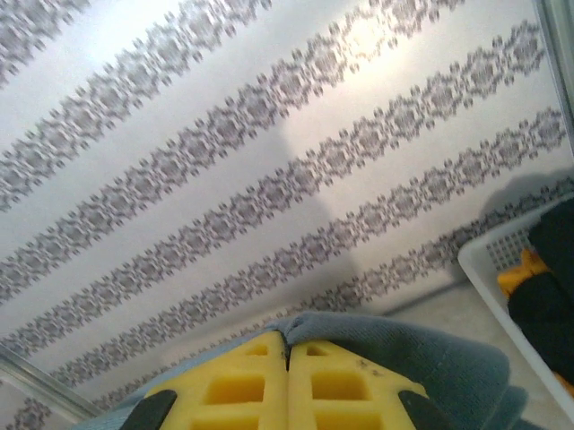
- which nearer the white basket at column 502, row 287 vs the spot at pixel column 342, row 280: The white basket at column 502, row 287
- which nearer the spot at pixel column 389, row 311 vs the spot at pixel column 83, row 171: The spot at pixel column 83, row 171
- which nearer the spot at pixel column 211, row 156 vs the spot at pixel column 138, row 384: The spot at pixel column 211, row 156
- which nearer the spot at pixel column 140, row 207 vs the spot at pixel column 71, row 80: The spot at pixel column 71, row 80
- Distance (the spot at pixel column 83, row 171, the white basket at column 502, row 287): 26.7 inches
